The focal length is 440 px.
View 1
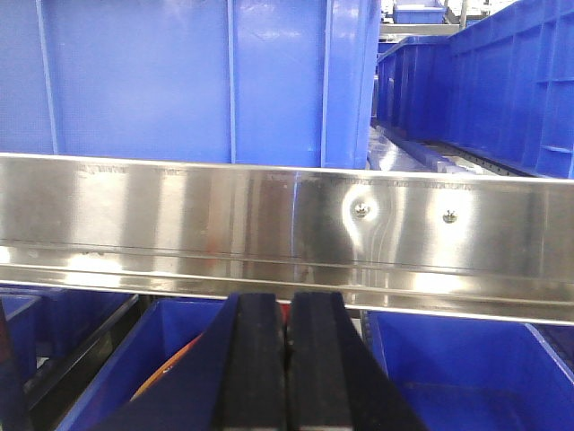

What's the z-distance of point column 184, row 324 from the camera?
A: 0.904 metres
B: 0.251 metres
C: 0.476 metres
A: 0.904 metres
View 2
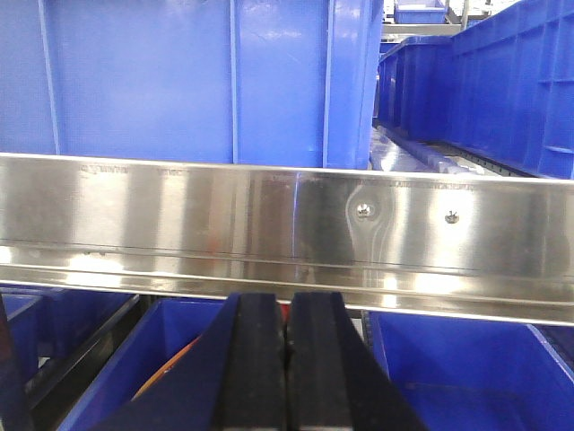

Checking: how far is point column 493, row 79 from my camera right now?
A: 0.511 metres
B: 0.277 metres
A: 0.511 metres
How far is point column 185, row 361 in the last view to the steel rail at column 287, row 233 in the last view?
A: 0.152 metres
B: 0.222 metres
B: 0.222 metres
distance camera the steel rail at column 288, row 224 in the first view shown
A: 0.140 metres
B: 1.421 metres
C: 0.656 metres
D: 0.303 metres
D: 0.303 metres
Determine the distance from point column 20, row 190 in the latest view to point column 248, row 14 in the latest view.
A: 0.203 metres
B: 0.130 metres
A: 0.203 metres
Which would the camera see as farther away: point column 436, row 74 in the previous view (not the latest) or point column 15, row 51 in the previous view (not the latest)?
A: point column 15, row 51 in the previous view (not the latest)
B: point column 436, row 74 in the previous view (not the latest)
B: point column 436, row 74 in the previous view (not the latest)
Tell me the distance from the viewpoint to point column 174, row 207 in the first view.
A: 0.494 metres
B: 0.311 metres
B: 0.311 metres
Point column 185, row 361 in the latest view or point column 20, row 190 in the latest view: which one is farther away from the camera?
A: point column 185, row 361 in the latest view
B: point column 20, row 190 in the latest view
B: point column 20, row 190 in the latest view
